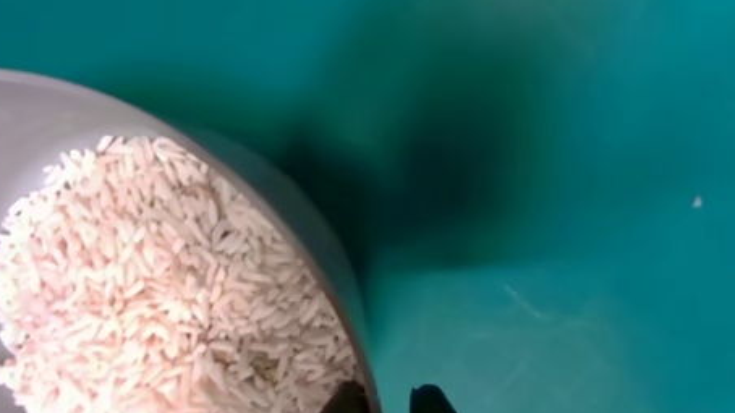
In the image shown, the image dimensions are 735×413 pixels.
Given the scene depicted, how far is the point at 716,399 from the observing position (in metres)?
0.12

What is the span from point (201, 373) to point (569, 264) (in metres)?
0.09

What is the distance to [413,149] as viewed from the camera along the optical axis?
0.11 meters

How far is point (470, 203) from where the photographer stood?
0.12 m

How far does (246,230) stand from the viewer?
113 mm

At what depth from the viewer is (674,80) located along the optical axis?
102 millimetres

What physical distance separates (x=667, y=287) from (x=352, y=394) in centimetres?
7.4

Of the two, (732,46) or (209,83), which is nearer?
(732,46)

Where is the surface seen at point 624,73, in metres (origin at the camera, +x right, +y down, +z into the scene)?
(0.051, -0.027, 0.103)

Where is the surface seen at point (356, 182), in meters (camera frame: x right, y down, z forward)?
(-0.002, -0.005, 0.119)

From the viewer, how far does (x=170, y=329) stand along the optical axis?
0.377ft

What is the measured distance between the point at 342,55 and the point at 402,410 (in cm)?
8.6

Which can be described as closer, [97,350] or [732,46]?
[732,46]

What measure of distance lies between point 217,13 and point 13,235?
69 millimetres

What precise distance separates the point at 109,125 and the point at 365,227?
5.9 cm

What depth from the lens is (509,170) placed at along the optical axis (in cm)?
11.2

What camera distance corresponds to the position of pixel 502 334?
0.12 metres

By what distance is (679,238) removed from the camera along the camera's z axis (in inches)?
4.28

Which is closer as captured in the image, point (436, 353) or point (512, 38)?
point (512, 38)

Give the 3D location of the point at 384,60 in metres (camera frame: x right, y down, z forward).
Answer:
(0.004, -0.031, 0.111)

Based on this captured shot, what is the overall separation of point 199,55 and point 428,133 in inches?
2.09
